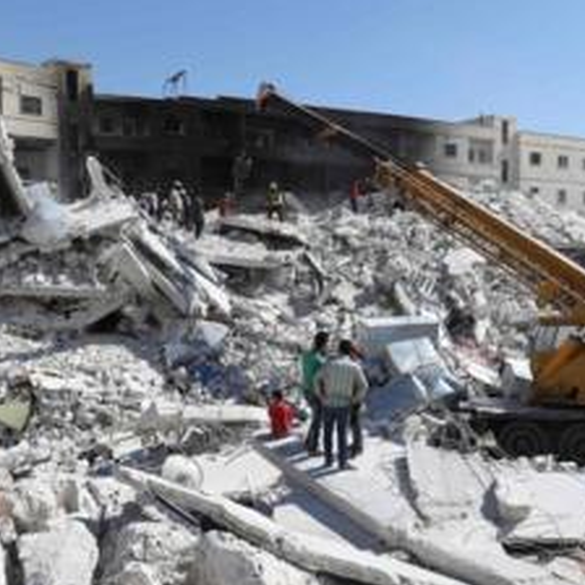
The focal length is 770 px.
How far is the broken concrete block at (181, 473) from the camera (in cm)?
662.5
